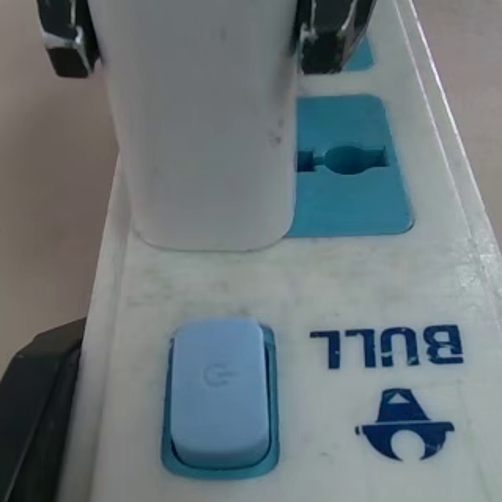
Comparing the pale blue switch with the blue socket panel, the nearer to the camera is the pale blue switch.
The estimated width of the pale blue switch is 1 cm.
